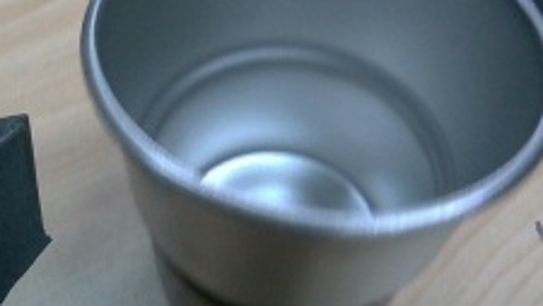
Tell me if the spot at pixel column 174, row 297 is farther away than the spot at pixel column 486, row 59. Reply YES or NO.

YES

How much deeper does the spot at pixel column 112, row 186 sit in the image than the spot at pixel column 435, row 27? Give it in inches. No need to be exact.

2 inches

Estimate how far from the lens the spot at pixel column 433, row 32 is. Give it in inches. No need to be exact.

5 inches

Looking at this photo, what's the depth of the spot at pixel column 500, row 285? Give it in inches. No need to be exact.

6 inches

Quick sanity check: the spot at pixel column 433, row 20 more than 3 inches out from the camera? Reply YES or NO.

YES

